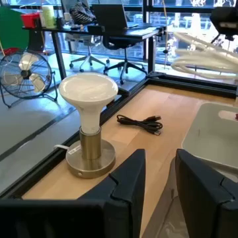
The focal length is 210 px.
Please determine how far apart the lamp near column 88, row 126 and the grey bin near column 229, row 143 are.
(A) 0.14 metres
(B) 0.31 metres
B
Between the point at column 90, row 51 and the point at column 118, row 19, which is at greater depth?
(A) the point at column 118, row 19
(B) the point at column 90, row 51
B
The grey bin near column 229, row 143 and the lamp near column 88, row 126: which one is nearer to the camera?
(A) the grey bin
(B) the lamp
B
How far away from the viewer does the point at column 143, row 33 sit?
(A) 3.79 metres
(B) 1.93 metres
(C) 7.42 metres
B
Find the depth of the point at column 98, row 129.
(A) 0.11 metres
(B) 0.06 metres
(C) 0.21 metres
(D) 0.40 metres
D
